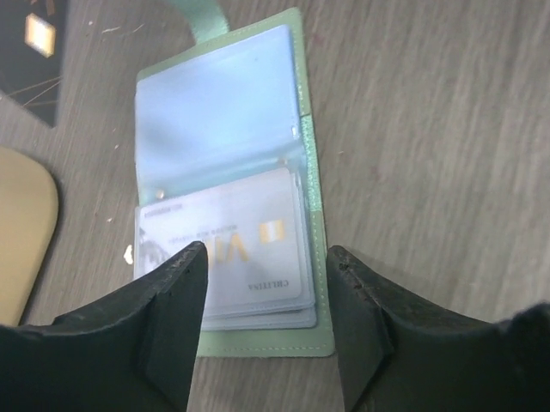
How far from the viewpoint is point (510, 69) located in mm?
136

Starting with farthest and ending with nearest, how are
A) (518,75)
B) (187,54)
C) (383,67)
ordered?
(187,54)
(383,67)
(518,75)

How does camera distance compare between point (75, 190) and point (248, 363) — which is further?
point (75, 190)

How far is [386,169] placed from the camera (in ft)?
0.49

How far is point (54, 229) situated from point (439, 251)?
222 mm

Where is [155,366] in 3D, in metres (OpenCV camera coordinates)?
(-0.026, 0.035, 0.081)

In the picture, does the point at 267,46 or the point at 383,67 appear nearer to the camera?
the point at 383,67

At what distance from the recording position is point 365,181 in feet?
0.50

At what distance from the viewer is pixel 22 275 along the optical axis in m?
0.22

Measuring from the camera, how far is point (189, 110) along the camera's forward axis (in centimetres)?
19.2

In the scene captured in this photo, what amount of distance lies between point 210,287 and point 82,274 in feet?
0.33

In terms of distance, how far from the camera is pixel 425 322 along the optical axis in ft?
0.23

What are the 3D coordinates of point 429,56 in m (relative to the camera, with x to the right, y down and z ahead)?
(0.062, -0.060, 0.150)

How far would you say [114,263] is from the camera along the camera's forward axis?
208 mm

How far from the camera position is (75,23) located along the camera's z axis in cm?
26.6

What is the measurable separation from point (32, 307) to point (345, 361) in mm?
217

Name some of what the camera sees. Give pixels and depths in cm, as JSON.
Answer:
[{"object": "sage-green card holder", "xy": [312, 172], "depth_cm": 15.9}]

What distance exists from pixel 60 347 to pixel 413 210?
127mm
